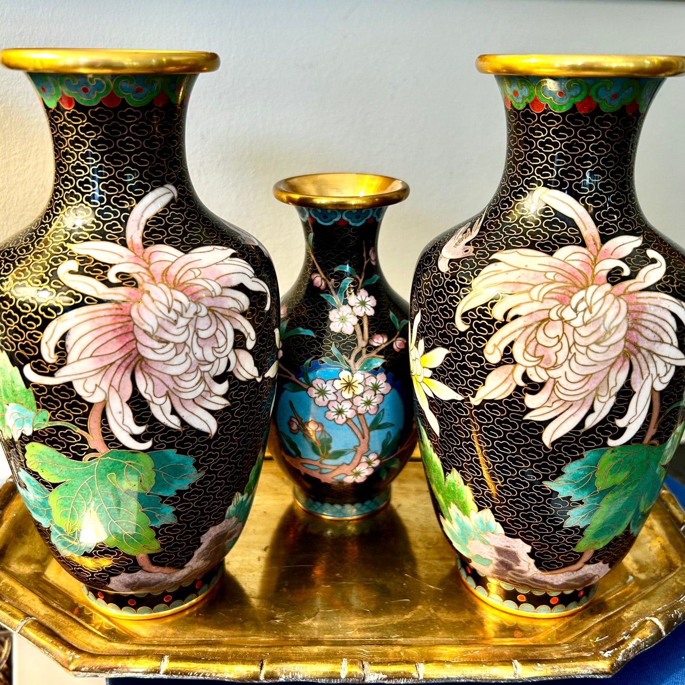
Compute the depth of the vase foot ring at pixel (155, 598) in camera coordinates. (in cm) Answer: The vase foot ring at pixel (155, 598) sits about 60.0 centimeters away.
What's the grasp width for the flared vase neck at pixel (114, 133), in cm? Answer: I'd say 6.1 centimeters.
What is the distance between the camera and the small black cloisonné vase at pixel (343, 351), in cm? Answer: Roughly 63.4 centimeters.
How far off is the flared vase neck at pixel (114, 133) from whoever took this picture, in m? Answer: About 0.526 meters from the camera.
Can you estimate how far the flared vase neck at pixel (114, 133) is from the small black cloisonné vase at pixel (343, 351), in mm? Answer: They're about 179 millimeters apart.
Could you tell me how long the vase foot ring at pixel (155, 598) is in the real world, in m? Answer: 0.066 meters end to end.
